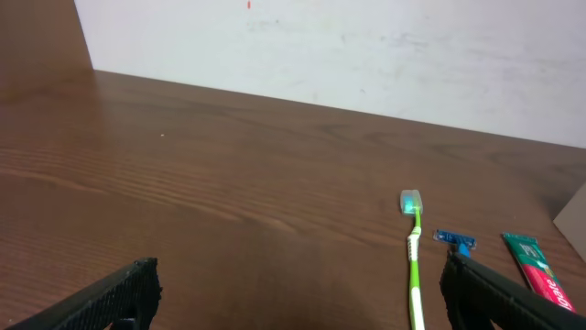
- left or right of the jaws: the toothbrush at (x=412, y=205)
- Right
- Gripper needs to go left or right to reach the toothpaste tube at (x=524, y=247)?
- Right
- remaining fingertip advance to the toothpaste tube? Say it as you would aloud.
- Seventeen centimetres
